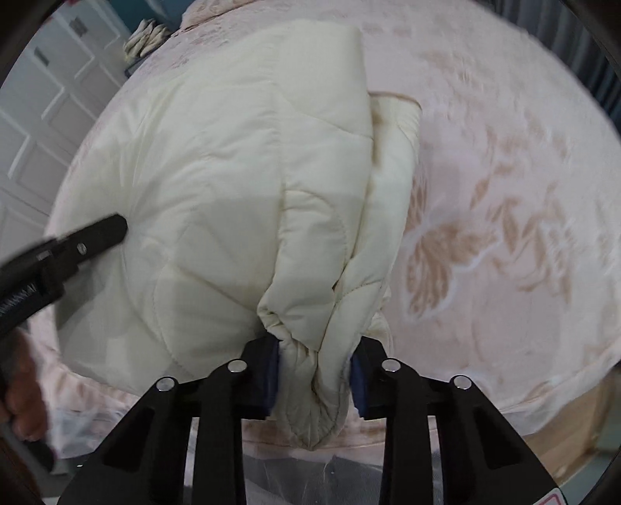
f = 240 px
### What distance separates the spot @ (232, 186) from the surface at (354, 210) (centimetres)?
5.3 centimeters

### I want the depth gap: how far behind the surface at (395, 368) is the surface at (438, 349) (centimetres)?
7.2 centimeters

### Please determine whether the surface at (337, 417) is closer to the camera than the surface at (488, 254). Answer yes or no.
yes

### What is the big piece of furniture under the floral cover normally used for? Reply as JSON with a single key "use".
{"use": "sleeping"}

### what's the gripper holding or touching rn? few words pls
cream quilted fabric

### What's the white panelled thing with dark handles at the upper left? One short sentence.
It looks like a set of white cabinet or wardrobe doors.

